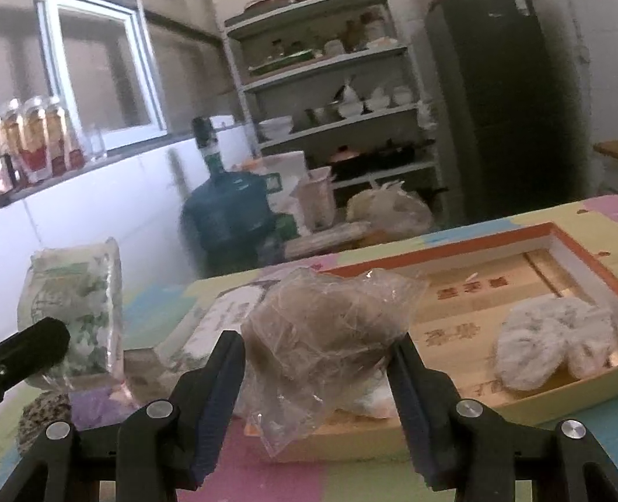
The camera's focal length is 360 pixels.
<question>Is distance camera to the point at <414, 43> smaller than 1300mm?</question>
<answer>no</answer>
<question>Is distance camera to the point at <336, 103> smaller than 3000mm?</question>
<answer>yes</answer>
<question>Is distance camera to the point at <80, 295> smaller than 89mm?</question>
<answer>no</answer>
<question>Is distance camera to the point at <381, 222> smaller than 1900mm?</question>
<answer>yes</answer>
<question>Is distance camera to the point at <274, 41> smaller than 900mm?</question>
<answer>no</answer>
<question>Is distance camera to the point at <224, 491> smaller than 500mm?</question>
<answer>yes</answer>
